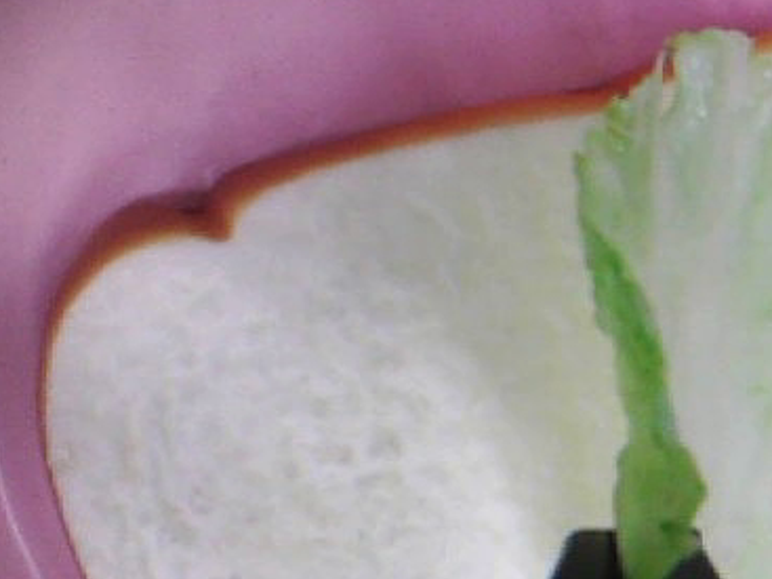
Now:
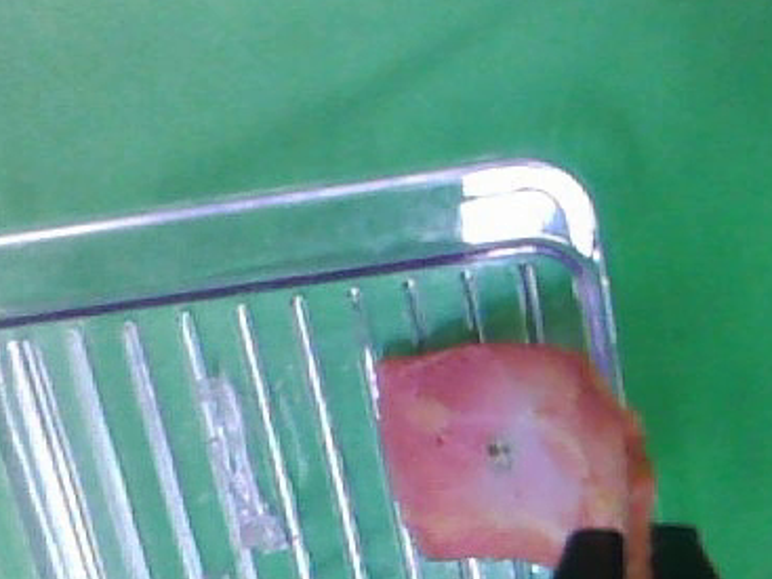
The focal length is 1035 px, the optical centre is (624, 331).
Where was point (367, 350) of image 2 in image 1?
out of view
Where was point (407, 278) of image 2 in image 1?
out of view
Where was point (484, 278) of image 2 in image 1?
out of view
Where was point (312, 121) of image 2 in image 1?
out of view
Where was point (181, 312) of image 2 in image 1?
out of view
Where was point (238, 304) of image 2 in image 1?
out of view
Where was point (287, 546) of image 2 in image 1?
out of view
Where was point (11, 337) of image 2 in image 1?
out of view
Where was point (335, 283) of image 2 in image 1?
out of view
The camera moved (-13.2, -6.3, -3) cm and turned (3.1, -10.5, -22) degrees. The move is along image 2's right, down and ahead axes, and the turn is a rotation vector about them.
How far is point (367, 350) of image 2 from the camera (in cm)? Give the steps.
In image 1: out of view, so can't triangulate
Estimated depth ≈ 20.2 cm
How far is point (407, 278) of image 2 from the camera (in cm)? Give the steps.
In image 1: out of view, so can't triangulate
Estimated depth ≈ 19.8 cm
